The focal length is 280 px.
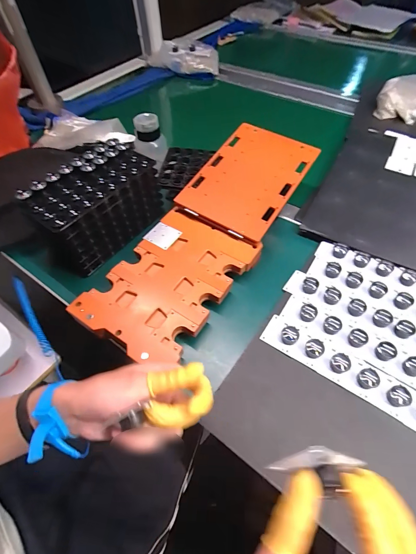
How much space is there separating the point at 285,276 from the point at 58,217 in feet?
1.103

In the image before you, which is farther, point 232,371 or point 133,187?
point 133,187

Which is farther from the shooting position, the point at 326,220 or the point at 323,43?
the point at 323,43

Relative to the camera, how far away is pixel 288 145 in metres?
0.506

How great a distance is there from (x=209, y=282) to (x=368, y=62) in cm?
126.7

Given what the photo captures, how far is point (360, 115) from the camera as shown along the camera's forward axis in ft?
2.374

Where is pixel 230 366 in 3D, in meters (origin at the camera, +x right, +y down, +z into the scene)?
(0.029, 0.116, 0.361)

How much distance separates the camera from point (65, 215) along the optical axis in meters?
0.378

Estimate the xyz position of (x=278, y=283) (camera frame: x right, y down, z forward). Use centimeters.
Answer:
(10.9, 0.9, 42.7)

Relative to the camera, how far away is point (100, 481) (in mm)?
392

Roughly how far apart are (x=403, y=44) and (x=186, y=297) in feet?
4.383

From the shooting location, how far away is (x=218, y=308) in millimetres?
413

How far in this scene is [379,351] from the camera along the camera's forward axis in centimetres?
35.2

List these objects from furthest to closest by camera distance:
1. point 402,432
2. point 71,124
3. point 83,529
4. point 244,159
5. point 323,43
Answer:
point 323,43 → point 71,124 → point 244,159 → point 83,529 → point 402,432

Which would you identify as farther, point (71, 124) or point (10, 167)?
point (71, 124)

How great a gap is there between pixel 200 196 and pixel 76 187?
0.192m

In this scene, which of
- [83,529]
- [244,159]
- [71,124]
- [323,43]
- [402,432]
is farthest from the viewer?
[323,43]

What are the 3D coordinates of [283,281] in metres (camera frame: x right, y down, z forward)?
(0.116, 0.007, 0.428)

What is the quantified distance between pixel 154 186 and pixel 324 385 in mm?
398

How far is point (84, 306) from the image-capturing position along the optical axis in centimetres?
38.0

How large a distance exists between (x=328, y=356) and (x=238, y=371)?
116 mm

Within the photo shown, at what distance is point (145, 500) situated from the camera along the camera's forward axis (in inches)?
15.05

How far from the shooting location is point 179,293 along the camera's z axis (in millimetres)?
388
